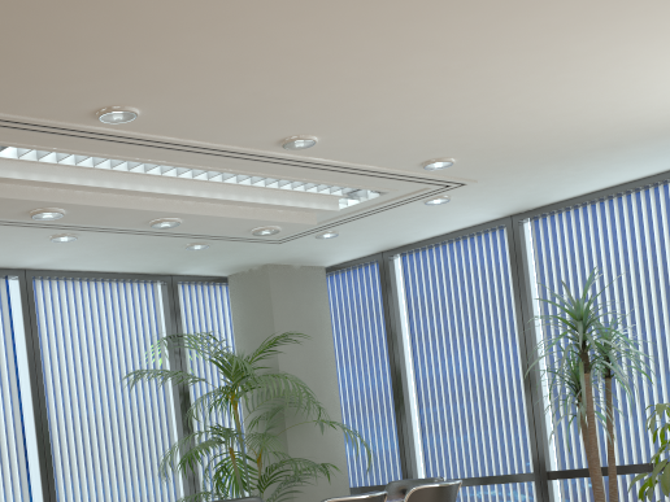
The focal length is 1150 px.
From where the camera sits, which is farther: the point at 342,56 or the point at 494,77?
the point at 494,77

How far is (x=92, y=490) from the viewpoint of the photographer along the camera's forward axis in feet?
33.2

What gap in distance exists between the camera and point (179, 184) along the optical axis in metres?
7.71

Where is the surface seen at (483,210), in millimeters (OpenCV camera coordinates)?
(1251, -321, 9972)

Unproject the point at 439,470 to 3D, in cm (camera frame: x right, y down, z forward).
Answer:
(101, 209, 1087)

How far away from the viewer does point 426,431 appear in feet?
36.0

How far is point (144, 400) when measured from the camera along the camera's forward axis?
35.4 feet

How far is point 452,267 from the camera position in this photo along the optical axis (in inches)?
430

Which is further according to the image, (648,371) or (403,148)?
(648,371)

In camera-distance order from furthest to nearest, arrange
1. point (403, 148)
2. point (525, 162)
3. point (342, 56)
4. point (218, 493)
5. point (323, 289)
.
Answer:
point (323, 289) > point (218, 493) > point (525, 162) > point (403, 148) > point (342, 56)

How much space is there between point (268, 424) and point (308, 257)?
1.80m

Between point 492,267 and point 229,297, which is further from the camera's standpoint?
point 229,297

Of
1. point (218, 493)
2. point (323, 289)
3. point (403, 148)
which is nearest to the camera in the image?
point (403, 148)

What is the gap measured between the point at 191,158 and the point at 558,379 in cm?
360

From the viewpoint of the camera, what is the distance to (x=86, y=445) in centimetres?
1016

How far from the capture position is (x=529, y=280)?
1021 cm

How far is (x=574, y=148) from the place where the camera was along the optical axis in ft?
27.0

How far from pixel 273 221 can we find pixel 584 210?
2.98m

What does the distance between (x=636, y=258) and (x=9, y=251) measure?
5.08 meters

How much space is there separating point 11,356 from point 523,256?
455 cm

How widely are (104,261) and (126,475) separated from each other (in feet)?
6.54

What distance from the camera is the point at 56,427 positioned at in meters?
10.0

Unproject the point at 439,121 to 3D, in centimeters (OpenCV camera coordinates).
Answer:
(62, -76, 714)
